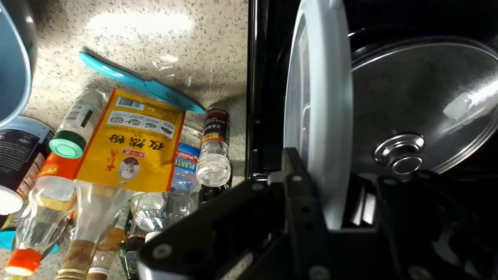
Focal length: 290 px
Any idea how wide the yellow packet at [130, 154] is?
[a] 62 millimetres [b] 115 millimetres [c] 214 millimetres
b
